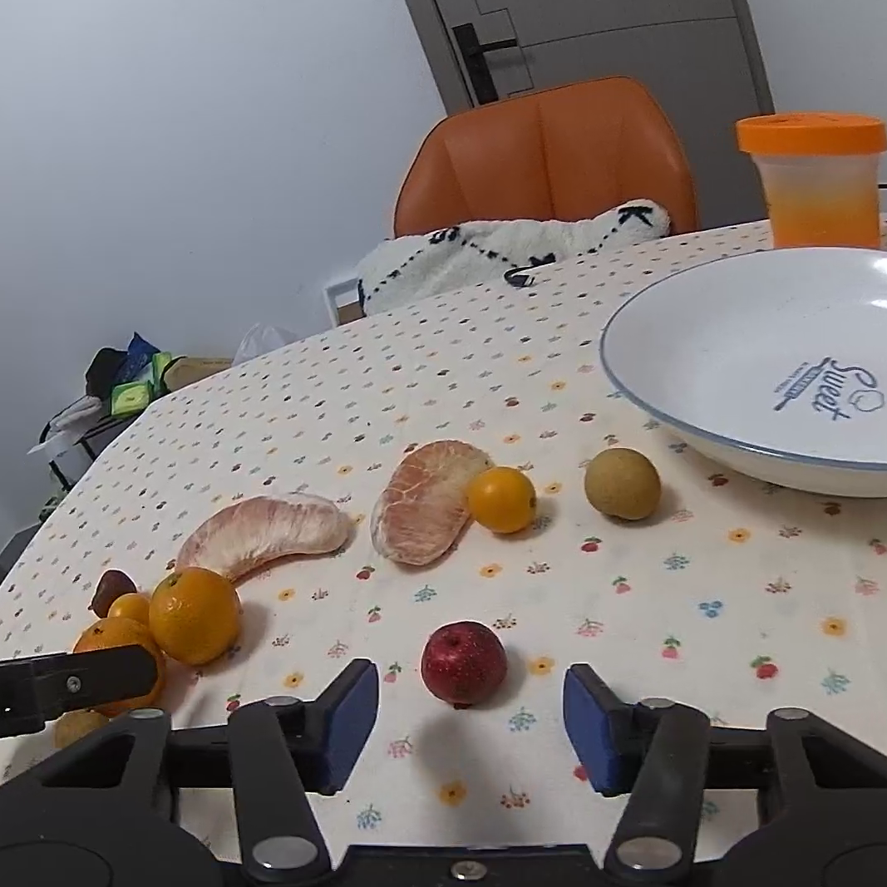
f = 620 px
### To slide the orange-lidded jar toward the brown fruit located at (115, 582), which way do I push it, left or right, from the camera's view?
left

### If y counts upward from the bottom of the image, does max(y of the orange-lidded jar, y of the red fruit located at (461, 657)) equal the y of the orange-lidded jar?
yes

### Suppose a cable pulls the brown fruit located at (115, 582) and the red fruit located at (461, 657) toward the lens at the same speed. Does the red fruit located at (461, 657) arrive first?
yes

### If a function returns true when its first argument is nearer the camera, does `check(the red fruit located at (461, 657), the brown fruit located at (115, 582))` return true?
yes

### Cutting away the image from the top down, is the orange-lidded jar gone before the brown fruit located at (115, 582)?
yes

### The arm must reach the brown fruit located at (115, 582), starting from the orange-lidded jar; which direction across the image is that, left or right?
left

